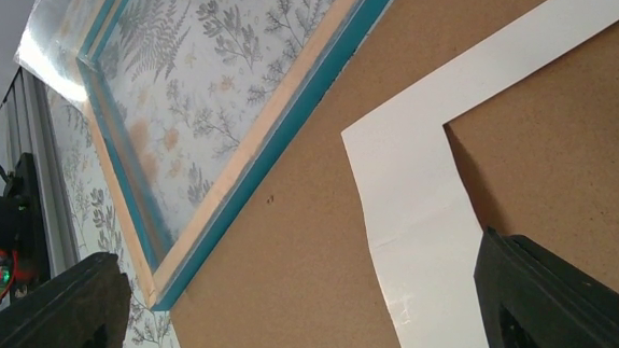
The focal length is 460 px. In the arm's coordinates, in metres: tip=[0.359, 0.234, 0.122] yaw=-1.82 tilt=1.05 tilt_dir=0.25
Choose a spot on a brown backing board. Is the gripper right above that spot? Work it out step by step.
Brown backing board: pixel (602, 152)
Going straight down, the gripper lands at: (492, 296)
Offset right in the image ≈ 0.046 m
Offset up in the image ≈ 0.044 m
Image right, in the arm's axes = (cos(yaw), sin(yaw)) = (cos(-1.82), sin(-1.82)) = (-0.247, -0.969)
Image up, in the arm's axes = (-sin(yaw), cos(yaw)) = (0.969, -0.247)
Move = offset right × image right + offset up × image up = 0.046 × (-0.247, -0.969) + 0.044 × (0.969, -0.247) = (0.031, -0.055) m
New position = tip + move = (0.359, 0.234) + (0.031, -0.055) = (0.390, 0.179) m
Distance to move = √(0.031² + (-0.055)²) = 0.063 m
Lined up (within 0.02 m)? 0.063 ≥ 0.02, so no
